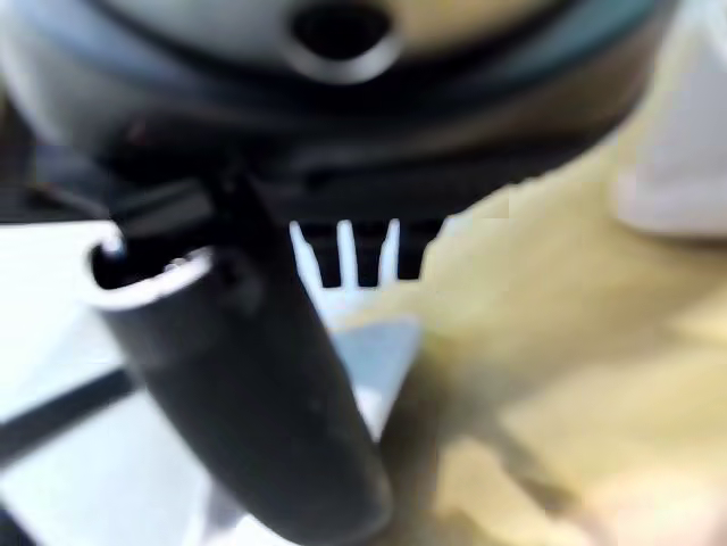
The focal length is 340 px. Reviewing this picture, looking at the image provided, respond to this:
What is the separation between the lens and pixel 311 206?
0.063m

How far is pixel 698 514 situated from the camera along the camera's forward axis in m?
0.088

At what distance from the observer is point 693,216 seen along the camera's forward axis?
0.144 meters

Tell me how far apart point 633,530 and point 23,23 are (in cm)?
16.7

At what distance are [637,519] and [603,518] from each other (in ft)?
0.033

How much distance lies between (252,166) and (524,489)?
150 millimetres

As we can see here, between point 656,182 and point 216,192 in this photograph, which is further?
point 656,182

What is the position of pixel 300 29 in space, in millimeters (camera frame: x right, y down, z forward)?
(-7, -30, 40)

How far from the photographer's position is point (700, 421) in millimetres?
105

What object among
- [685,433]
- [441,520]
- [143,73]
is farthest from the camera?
[441,520]

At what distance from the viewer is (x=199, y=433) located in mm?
65

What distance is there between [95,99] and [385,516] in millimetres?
116

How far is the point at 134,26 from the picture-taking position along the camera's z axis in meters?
0.040

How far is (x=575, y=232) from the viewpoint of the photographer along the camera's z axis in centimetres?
24.3

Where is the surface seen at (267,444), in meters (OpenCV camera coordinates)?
(-0.019, 0.032, 0.069)

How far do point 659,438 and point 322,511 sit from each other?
4.33 inches

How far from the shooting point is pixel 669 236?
0.175 meters

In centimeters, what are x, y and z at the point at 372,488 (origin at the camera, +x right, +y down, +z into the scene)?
(0.3, 5.4, 9.1)

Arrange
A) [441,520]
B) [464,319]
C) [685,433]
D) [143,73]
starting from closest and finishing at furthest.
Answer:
[143,73], [685,433], [441,520], [464,319]

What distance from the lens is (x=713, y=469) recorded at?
0.092 meters

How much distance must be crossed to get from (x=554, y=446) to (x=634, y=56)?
0.462 feet

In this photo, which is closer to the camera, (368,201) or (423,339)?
(368,201)

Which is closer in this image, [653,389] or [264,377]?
[264,377]
